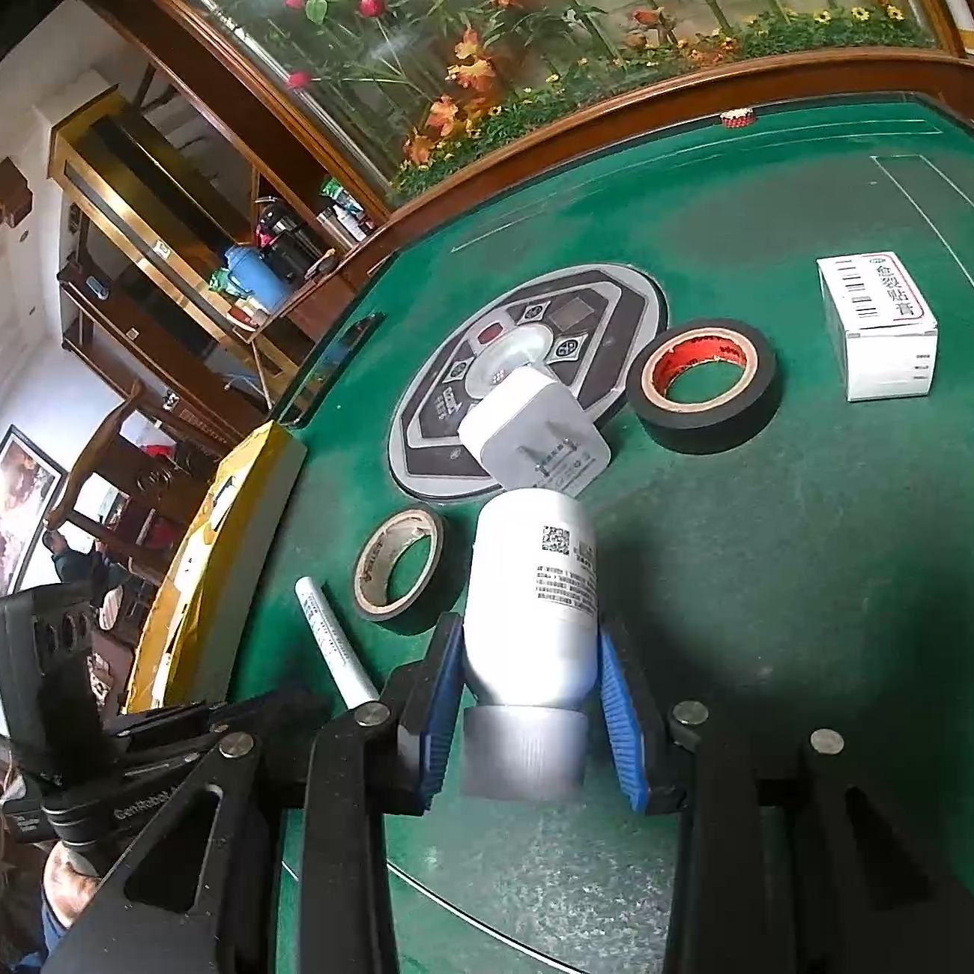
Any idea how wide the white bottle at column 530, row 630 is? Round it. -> To fit around the white bottle at column 530, row 630, the fingers should spread 0.03m.
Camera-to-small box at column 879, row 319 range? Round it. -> Along the camera's viewing axis, the small box at column 879, row 319 is 0.10m out.
